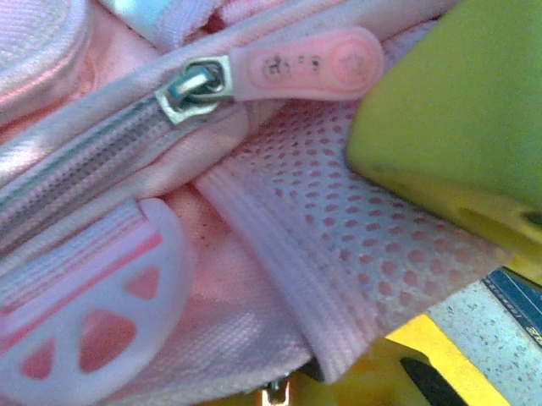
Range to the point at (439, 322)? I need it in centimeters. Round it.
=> Around 18 cm.
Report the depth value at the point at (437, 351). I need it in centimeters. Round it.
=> 15 cm from the camera.
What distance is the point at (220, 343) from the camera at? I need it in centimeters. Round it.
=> Roughly 6 cm.
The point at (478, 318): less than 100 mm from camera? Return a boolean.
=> false
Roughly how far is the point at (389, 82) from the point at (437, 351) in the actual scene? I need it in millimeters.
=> My estimate is 144 mm.
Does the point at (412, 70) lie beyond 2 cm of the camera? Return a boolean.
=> true
